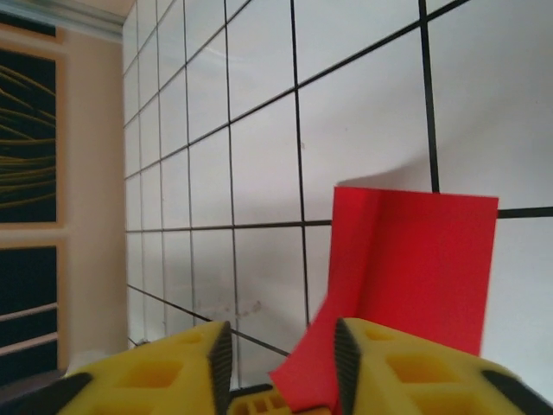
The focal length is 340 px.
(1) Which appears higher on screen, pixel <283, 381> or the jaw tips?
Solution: the jaw tips
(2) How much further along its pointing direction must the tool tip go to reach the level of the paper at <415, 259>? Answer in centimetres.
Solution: 8.0 cm
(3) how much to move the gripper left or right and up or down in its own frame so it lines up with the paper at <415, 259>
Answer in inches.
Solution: 2.8 in right / 1.2 in down
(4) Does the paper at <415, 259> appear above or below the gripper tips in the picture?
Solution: above
